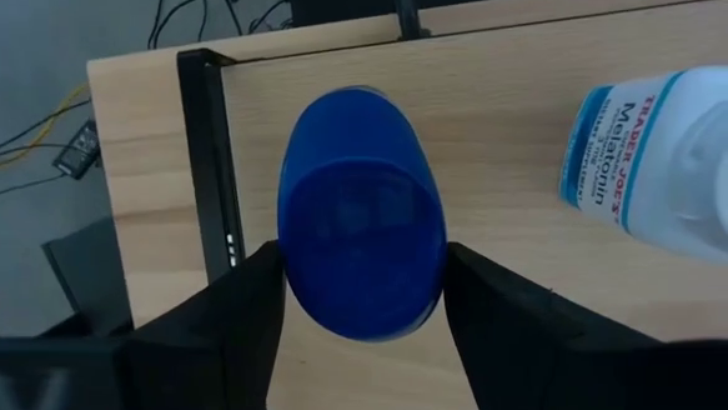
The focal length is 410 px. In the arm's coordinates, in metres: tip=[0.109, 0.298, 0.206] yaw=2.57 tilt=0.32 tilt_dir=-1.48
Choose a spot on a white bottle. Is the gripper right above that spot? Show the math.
White bottle: pixel (646, 158)
Where the gripper would land: (368, 265)
Error right in the image ≈ 0.071 m
Error up in the image ≈ 0.029 m
Image right, in the arm's axes = (cos(yaw), sin(yaw)) = (cos(2.57), sin(2.57)) = (-0.841, 0.541)
Image up, in the arm's axes = (-sin(yaw), cos(yaw)) = (-0.541, -0.841)
Move = error right × image right + error up × image up = 0.071 × (-0.841, 0.541) + 0.029 × (-0.541, -0.841) = (-0.075, 0.014) m
New position = tip + move = (0.109, 0.298) + (-0.075, 0.014) = (0.034, 0.312) m
Distance to move = √((-0.075)² + 0.014²) = 0.076 m
Lined up (within 0.02 m)? 0.076 ≥ 0.02, so no
